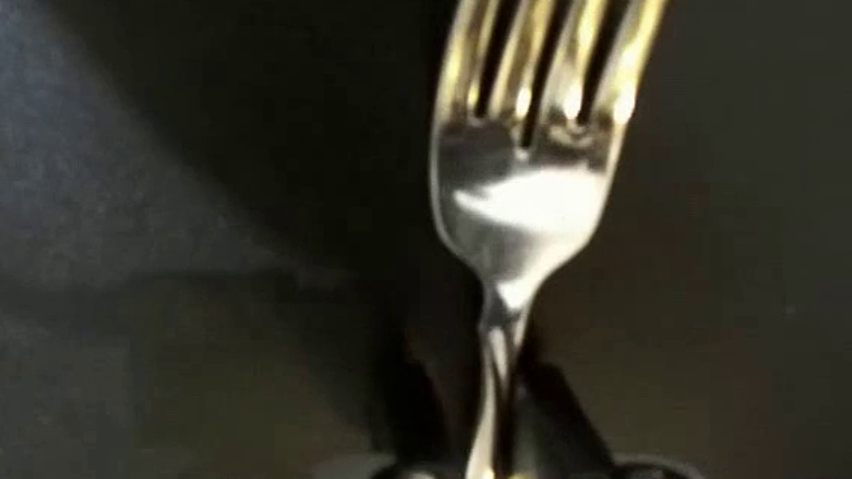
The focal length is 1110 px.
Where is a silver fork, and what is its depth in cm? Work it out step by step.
Position in the image: (526, 141)
Endpoints: (430, 169), (598, 221)
Size in pixels = √((598 − 430)² + (221 − 169)²) = 176 px
Actual size ≈ 2.3 cm
Depth = focal length × actual size ÷ size in pixels = 1110 × 2.3 ÷ 176 = 14.5 cm
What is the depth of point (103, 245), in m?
0.164
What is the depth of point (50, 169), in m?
0.159
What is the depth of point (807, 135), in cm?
15.6
